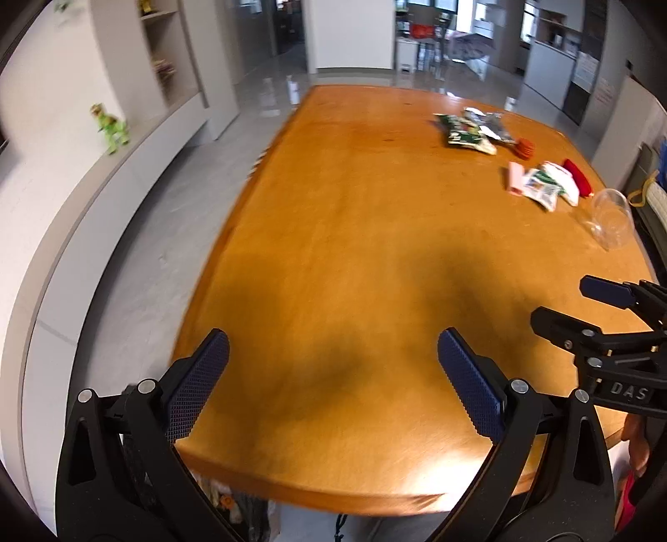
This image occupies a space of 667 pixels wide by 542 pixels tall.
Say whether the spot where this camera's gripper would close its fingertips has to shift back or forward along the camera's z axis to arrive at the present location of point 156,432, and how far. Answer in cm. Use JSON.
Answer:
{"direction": "back", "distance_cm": 8.7}

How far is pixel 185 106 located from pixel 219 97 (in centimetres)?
35.5

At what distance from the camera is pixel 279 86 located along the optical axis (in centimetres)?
176.3

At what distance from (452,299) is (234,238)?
220mm

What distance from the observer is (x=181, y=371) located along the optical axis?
0.07 m

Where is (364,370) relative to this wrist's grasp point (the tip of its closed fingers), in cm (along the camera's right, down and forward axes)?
(2.2, 4.1, 4.9)

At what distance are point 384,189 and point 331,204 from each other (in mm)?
66

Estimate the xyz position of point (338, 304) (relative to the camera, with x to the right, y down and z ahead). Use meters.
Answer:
(0.003, 0.030, 0.210)

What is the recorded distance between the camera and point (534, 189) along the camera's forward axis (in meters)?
0.28

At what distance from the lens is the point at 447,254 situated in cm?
23.4

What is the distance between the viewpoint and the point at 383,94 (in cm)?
47.6

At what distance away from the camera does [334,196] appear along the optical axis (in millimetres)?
282

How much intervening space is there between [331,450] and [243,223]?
232 mm

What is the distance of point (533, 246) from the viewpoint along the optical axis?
0.775 feet

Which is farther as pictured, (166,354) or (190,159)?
(190,159)

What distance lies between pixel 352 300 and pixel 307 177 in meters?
0.17

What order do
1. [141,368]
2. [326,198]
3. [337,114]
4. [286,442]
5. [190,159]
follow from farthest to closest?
[190,159]
[141,368]
[337,114]
[326,198]
[286,442]

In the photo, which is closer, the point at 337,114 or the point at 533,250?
the point at 533,250

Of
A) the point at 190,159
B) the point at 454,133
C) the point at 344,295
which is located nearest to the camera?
the point at 344,295

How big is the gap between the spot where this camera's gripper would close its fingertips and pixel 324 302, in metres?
0.08

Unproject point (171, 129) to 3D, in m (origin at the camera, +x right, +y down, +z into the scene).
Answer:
(-0.702, -0.599, 0.836)

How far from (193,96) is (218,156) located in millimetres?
363

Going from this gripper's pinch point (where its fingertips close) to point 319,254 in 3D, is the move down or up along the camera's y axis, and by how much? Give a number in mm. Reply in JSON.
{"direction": "up", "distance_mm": 48}

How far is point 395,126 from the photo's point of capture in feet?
1.25

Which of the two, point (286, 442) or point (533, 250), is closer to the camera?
point (286, 442)

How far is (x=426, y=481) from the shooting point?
0.13m

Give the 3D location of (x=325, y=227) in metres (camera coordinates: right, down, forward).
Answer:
(-0.009, -0.041, 0.257)
